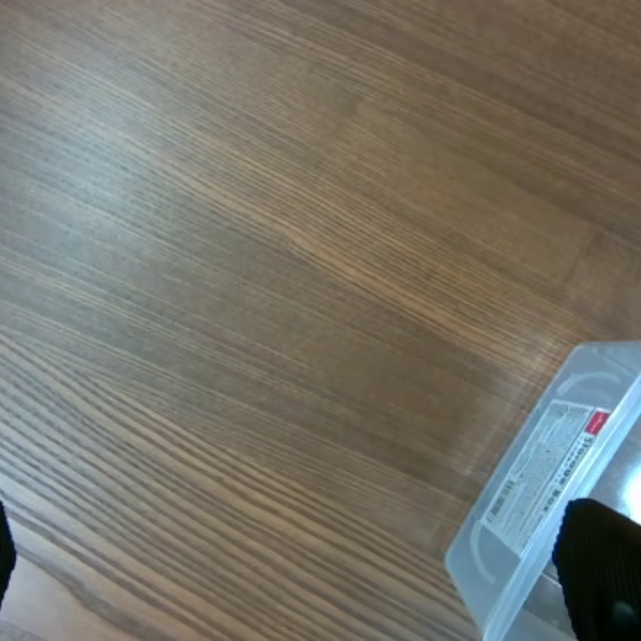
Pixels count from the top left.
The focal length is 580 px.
[request] How far is the white printed label at (570,424) from the end effector fingertips (meters)?
[reply] around 0.242 m
